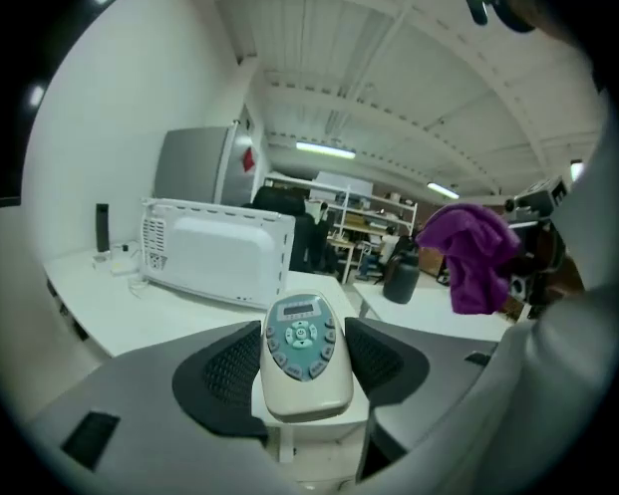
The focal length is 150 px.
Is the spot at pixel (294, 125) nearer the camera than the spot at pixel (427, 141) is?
No.
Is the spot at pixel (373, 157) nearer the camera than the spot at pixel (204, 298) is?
No.
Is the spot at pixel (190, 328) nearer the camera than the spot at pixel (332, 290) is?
Yes.
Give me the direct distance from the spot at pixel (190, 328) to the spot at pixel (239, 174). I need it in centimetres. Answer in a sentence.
I'd say 93.2 cm.
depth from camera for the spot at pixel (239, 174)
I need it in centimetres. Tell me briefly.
Maybe 88.1 cm.
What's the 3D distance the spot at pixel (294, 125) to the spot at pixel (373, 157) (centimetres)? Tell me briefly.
roughly 213.3 cm
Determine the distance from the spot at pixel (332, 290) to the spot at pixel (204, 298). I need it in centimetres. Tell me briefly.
approx 45.5 cm
